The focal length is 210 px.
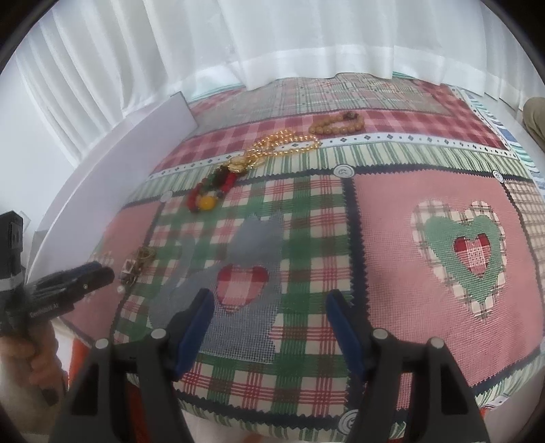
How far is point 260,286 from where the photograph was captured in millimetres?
167

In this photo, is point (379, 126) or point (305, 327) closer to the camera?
point (305, 327)

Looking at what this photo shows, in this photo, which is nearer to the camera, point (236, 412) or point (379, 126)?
point (236, 412)

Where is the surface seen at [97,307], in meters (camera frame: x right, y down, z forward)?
(-0.230, 0.097, 0.197)

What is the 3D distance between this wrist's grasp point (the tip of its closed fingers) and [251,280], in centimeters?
4.5

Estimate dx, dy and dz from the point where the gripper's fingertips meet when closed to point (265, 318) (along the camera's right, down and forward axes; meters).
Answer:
(-0.004, 0.027, 0.021)

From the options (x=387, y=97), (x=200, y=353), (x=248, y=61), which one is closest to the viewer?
(x=200, y=353)

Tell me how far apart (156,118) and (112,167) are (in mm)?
122

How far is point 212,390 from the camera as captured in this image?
4.82 inches

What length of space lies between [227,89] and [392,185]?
0.57 metres

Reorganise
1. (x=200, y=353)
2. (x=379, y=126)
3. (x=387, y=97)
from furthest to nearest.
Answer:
(x=387, y=97)
(x=379, y=126)
(x=200, y=353)

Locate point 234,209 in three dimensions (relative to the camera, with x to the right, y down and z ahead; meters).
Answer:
(-0.037, -0.028, 0.223)

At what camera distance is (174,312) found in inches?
6.63

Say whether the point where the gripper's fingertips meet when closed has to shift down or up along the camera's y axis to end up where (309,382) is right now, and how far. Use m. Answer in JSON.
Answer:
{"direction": "down", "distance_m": 0.063}

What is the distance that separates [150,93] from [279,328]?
0.81m

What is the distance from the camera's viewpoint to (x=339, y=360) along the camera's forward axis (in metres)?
0.12

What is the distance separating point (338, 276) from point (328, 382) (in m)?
0.08

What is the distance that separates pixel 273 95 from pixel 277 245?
38.0 cm

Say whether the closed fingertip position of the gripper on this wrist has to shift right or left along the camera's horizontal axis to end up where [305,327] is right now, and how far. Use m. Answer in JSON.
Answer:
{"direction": "right", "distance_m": 0.025}

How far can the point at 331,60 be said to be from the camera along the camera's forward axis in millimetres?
354

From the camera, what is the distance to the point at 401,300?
12.7cm

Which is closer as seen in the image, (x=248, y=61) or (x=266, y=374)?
(x=266, y=374)

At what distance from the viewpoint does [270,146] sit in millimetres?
268

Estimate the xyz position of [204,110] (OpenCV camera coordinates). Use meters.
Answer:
(-0.170, -0.328, 0.461)

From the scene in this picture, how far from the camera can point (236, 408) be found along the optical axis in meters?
0.11

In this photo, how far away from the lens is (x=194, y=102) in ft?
1.79

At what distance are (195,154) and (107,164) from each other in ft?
0.53
